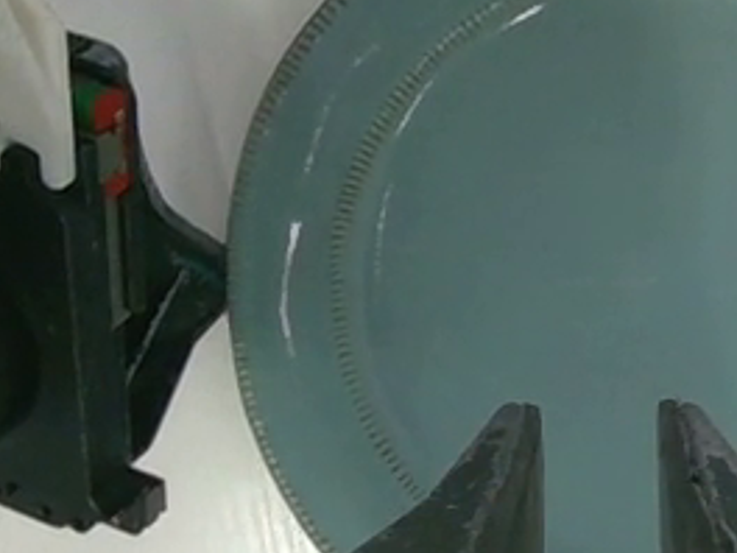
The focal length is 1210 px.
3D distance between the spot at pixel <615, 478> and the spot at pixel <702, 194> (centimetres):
8.0
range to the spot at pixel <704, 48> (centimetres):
30.7
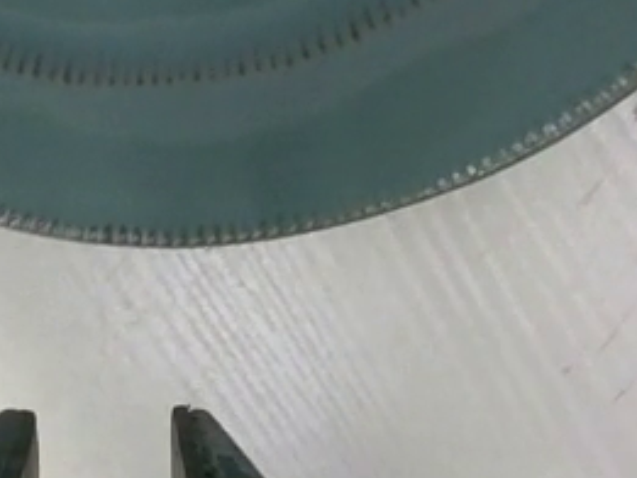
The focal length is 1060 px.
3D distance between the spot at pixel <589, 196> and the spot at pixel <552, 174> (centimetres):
0.7
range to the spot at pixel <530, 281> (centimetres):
19.7
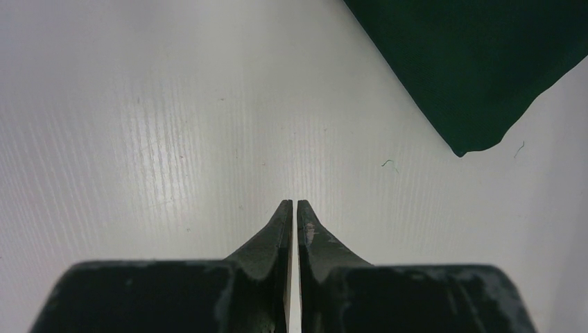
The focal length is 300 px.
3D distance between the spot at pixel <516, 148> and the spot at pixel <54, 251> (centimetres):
38.7
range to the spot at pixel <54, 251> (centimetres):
21.2
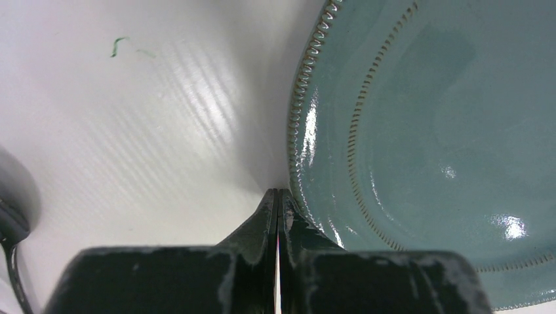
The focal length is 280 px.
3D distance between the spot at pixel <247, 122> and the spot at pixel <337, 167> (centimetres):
4.7
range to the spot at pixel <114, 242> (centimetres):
16.1
